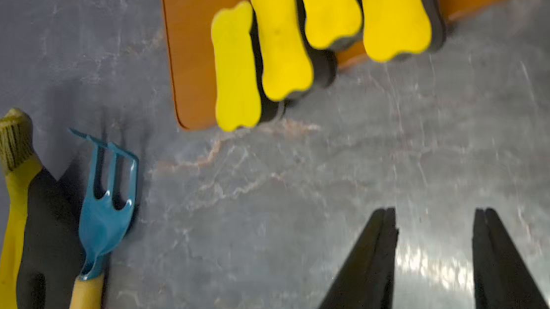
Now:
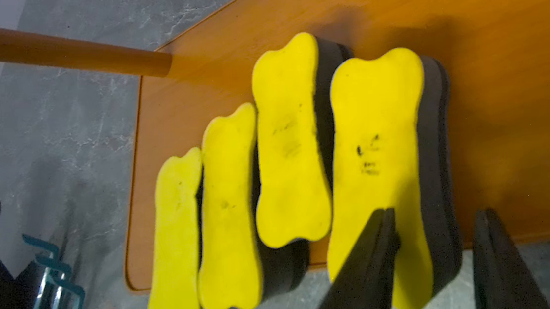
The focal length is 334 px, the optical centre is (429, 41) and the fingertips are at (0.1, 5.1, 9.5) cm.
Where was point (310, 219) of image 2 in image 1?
[346, 23]
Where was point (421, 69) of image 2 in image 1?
out of view
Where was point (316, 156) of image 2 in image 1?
out of view
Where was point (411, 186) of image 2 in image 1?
out of view
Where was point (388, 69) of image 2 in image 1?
out of view
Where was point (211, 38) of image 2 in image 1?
out of view
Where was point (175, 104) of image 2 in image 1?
out of view
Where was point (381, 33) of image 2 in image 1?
out of view
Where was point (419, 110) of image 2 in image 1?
out of view
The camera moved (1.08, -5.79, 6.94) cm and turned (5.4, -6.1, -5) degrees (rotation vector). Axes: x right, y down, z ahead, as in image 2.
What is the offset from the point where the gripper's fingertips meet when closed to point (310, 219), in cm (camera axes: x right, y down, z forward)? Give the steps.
In image 1: (346, 23)
Lens distortion: small, but non-square pixels can throw off triangulation
Depth by eye ≈ 11.0 cm
Right of the camera ≈ -3.9 cm
Down from the camera ≈ 5.5 cm
From the fingertips = (right, down, depth) − fingertips = (-3.9, 5.5, 11.0) − (0.1, 5.1, 9.5) = (-4.0, 0.4, 1.5) cm
Would the fingertips close on that exact spot? maybe
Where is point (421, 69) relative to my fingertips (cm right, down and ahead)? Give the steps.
In image 1: out of view, so can't triangulate
Depth by eye ≈ 10.7 cm
Right of the camera = (x − centre x) × depth ÷ focal length = (421 − 429) × 10.7 ÷ 334 = -0.3 cm
Down from the camera = (y − centre y) × depth ÷ focal length = (69 − 41) × 10.7 ÷ 334 = 0.9 cm
From the fingertips = (right, down, depth) − fingertips = (-0.3, 0.9, 10.7) − (0.1, 5.1, 9.5) = (-0.4, -4.2, 1.2) cm
Would the fingertips close on that exact spot? no
